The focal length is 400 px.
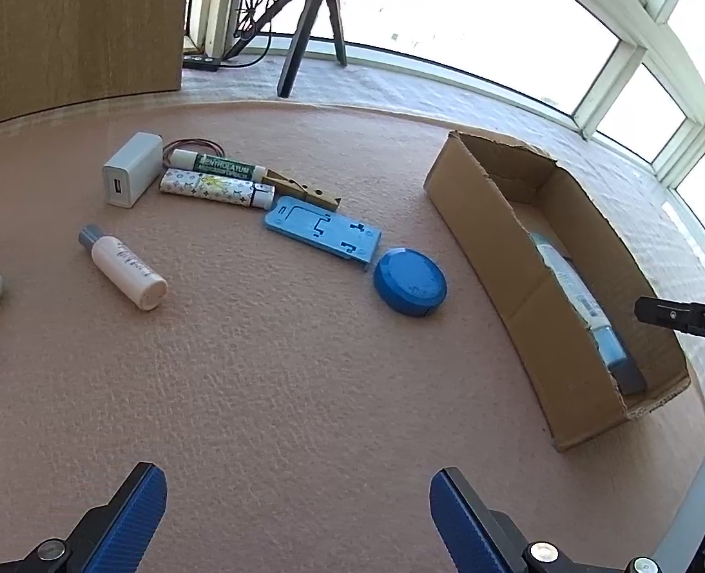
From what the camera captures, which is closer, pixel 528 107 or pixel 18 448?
pixel 18 448

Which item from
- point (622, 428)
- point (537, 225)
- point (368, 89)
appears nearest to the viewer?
point (622, 428)

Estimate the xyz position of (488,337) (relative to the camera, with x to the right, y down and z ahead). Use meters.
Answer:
(0.098, 0.033, 0.271)

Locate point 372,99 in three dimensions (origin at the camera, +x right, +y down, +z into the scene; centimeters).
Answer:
(3.2, -24.9, 48.6)

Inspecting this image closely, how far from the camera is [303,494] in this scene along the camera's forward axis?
0.544ft

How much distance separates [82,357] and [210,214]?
13.0cm

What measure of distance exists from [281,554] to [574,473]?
0.206 m

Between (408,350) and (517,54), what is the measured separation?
0.782 metres

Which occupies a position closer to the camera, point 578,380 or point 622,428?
point 578,380

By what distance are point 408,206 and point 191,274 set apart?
19.2cm

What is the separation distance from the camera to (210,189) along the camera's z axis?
26.2 centimetres

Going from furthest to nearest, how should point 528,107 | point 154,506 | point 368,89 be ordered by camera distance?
point 528,107, point 368,89, point 154,506

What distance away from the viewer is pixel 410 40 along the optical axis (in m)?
0.605

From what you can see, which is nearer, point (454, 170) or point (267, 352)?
point (267, 352)

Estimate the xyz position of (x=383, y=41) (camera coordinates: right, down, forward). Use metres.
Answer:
(0.066, -0.425, 0.591)

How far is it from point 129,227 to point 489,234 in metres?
0.254

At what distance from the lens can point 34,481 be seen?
4.80 inches

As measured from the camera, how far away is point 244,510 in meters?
0.152

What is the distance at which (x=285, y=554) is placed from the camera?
0.145 meters

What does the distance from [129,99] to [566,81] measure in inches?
36.82

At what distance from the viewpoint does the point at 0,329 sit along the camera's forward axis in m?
0.159

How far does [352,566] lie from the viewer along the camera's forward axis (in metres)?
0.150

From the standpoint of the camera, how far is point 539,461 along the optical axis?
220 mm
